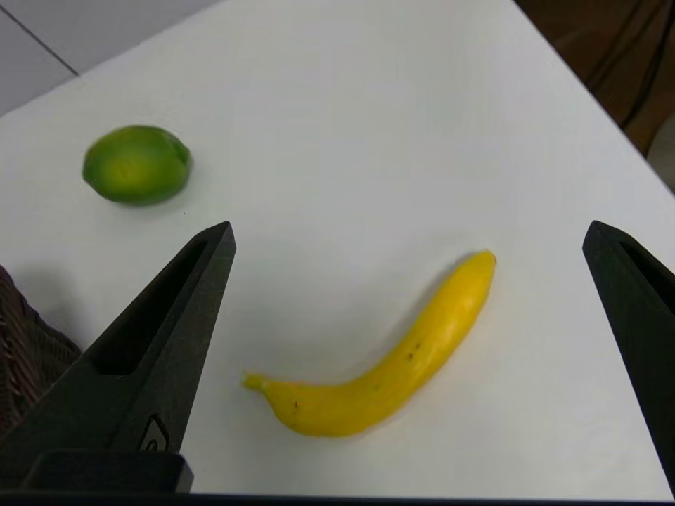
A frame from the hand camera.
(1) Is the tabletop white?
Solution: Yes, the tabletop is white.
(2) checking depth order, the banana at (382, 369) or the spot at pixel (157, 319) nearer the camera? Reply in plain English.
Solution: Looking at the banana at (382, 369) and the spot at pixel (157, 319), the camera sits closer to the spot at pixel (157, 319).
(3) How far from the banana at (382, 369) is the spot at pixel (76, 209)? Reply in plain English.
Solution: The spot at pixel (76, 209) and the banana at (382, 369) are 328 mm apart.
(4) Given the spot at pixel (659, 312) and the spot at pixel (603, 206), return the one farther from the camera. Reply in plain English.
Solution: Of the spot at pixel (659, 312) and the spot at pixel (603, 206), the one farther from the camera is the spot at pixel (603, 206).
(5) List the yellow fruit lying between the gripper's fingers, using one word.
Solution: Banana
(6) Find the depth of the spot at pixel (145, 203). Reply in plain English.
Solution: Measured from the camera, the spot at pixel (145, 203) is 400 mm away.
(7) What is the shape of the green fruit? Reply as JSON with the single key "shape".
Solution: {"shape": "oval"}
